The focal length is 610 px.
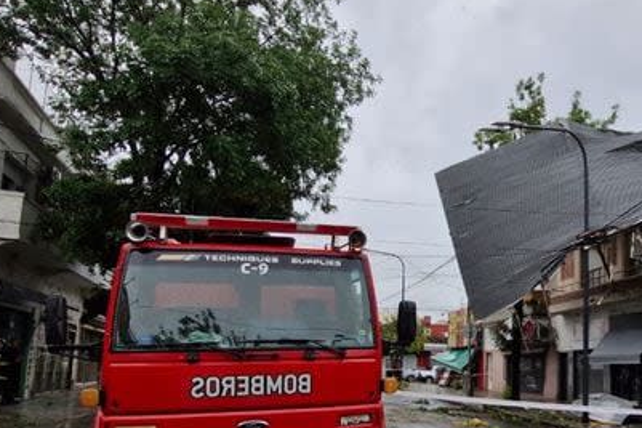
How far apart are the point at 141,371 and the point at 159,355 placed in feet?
0.52

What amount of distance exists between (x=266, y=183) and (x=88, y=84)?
4.50 meters

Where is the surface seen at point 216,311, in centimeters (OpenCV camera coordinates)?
(-77, 77, 484)

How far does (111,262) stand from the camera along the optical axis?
57.4 ft

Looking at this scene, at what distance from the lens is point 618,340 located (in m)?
18.7

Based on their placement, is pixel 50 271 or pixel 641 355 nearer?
pixel 641 355

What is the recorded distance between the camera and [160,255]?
16.7ft

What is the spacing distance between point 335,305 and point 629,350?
16.3 metres

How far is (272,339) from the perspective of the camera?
4700 millimetres

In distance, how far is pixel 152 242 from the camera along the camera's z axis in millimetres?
5178

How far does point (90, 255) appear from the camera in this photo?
56.5ft

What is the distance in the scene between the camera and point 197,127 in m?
15.4

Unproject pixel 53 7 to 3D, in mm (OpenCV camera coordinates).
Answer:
(-6108, -4748, 16573)

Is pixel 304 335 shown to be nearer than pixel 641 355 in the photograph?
Yes

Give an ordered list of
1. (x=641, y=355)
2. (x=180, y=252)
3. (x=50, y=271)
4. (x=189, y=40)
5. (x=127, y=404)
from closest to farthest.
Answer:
(x=127, y=404) → (x=180, y=252) → (x=189, y=40) → (x=641, y=355) → (x=50, y=271)

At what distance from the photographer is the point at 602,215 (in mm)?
15719

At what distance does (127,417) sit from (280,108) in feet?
36.3

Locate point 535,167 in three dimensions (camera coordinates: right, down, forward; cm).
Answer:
(694, -152, 1908)

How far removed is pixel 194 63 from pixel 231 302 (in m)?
10.0

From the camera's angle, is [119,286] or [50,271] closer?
[119,286]

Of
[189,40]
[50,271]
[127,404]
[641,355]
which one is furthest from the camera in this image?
[50,271]

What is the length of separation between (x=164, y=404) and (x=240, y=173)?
1060 centimetres

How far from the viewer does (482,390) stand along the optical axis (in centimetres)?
3531
